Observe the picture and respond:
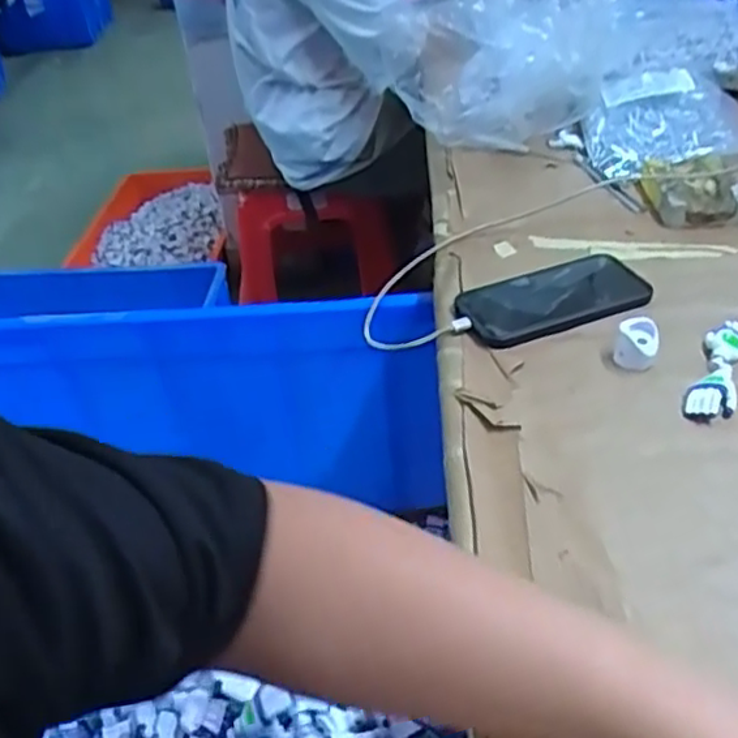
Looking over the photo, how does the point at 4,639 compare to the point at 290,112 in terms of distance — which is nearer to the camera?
the point at 4,639

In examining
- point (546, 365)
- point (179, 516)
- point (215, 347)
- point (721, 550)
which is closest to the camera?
point (179, 516)

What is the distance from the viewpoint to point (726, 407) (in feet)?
1.785

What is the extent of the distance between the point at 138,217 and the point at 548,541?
7.017ft

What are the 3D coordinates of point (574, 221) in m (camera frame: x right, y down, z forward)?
(0.201, -0.145, 0.740)

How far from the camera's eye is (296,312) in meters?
0.775

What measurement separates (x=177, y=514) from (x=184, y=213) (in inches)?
79.76

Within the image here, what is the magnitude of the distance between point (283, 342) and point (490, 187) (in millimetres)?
292

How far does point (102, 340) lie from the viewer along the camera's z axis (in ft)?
2.656

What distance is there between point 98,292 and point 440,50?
731mm

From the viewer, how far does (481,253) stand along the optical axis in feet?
2.430

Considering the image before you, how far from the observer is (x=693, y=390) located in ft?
1.802

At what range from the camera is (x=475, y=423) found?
1.828 ft

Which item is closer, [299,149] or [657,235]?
[657,235]

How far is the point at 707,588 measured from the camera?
43.3 centimetres

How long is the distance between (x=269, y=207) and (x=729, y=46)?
90.4 centimetres

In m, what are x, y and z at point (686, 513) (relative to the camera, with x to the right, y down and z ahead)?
(0.202, 0.092, 0.481)

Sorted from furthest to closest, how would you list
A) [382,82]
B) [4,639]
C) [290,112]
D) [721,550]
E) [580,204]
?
[290,112] → [382,82] → [580,204] → [721,550] → [4,639]

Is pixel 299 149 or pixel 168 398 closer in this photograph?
pixel 168 398

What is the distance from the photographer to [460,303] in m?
0.669

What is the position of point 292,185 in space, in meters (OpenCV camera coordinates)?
(-0.150, -0.360, 1.482)

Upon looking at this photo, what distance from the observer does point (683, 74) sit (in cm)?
88.0
